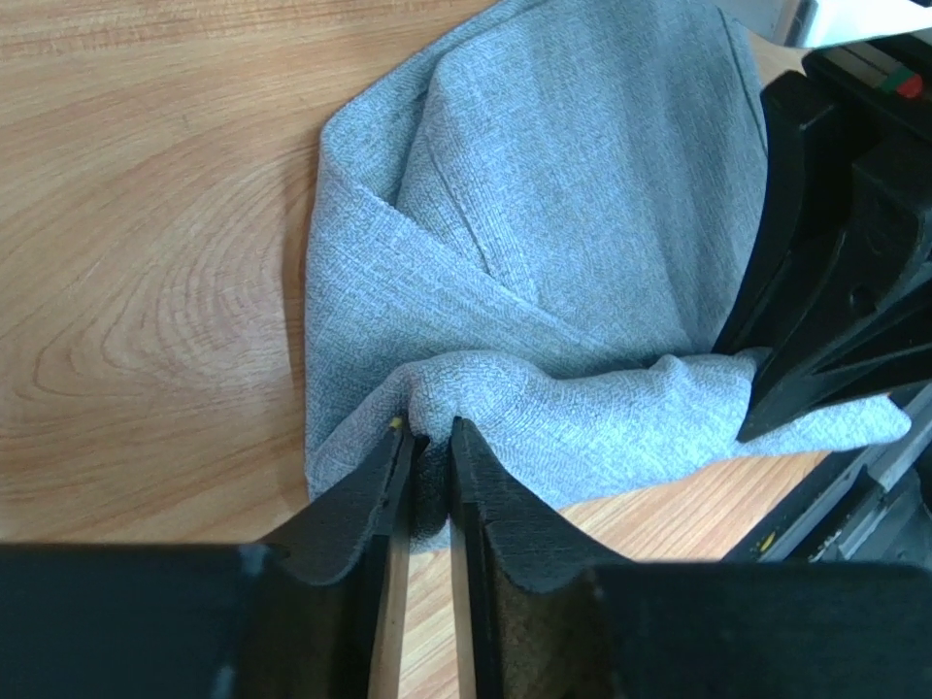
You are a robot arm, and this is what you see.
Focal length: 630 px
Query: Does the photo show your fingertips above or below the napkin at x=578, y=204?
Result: Below
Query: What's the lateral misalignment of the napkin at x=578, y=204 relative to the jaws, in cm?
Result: Right 4.8cm
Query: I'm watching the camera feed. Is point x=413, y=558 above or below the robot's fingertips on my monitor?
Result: Below
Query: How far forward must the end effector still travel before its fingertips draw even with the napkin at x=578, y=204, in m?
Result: 0.092m
